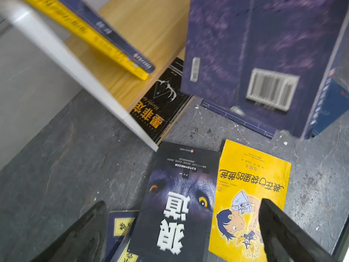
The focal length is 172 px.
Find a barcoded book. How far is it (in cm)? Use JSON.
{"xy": [257, 34], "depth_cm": 15.3}
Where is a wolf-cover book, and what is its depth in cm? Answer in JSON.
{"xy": [177, 207], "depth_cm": 34.6}
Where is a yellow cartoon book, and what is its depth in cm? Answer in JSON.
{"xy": [249, 193], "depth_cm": 35.3}
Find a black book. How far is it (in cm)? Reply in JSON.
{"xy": [158, 106], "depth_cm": 42.1}
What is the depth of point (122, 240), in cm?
34.7
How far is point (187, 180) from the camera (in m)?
0.369
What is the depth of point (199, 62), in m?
0.210
